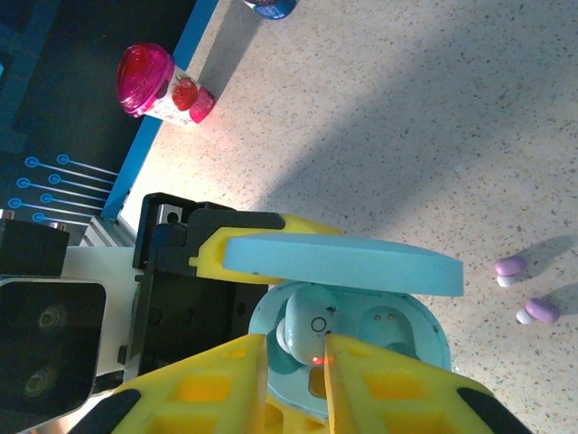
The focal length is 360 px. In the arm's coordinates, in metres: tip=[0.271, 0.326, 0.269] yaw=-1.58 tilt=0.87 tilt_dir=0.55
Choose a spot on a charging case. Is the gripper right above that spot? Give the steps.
Charging case: pixel (397, 325)
Spot straight below the gripper: (305, 350)
Error right in the image ≈ 0.022 m
Error up in the image ≈ 0.006 m
Image right, in the arm's axes = (cos(yaw), sin(yaw)) = (cos(-1.58), sin(-1.58)) = (-0.009, -1.000)
Image up, in the arm's axes = (-sin(yaw), cos(yaw)) = (1.000, -0.009)
Move = error right * image right + error up * image up = 0.022 * (-0.009, -1.000) + 0.006 * (1.000, -0.009) = (0.006, -0.022) m
Target = tip + move = (0.271, 0.326) + (0.006, -0.022) = (0.277, 0.304) m
Length of the move = sqrt(0.006^2 + (-0.022)^2) = 0.023 m
Lined up (within 0.02 m)? 0.023 >= 0.02, so no
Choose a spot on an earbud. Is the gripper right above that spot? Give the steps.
Earbud: pixel (302, 316)
Spot straight below the gripper: (305, 350)
Error right in the image ≈ -0.001 m
Error up in the image ≈ 0.008 m
Image right, in the arm's axes = (cos(yaw), sin(yaw)) = (cos(-1.58), sin(-1.58)) = (-0.009, -1.000)
Image up, in the arm's axes = (-sin(yaw), cos(yaw)) = (1.000, -0.009)
Move = error right * image right + error up * image up = -0.001 * (-0.009, -1.000) + 0.008 * (1.000, -0.009) = (0.008, 0.001) m
Target = tip + move = (0.271, 0.326) + (0.008, 0.001) = (0.279, 0.327) m
Length of the move = sqrt(0.008^2 + 0.001^2) = 0.008 m
Lined up (within 0.02 m)? 0.008 < 0.02, so yes
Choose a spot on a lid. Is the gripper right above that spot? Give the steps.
Lid: pixel (343, 262)
Spot straight below the gripper: (305, 350)
Error right in the image ≈ 0.023 m
Error up in the image ≈ 0.019 m
Image right, in the arm's axes = (cos(yaw), sin(yaw)) = (cos(-1.58), sin(-1.58)) = (-0.009, -1.000)
Image up, in the arm's axes = (-sin(yaw), cos(yaw)) = (1.000, -0.009)
Move = error right * image right + error up * image up = 0.023 * (-0.009, -1.000) + 0.019 * (1.000, -0.009) = (0.019, -0.023) m
Target = tip + move = (0.271, 0.326) + (0.019, -0.023) = (0.290, 0.303) m
Length of the move = sqrt(0.019^2 + (-0.023)^2) = 0.030 m
Lined up (within 0.02 m)? 0.030 >= 0.02, so no
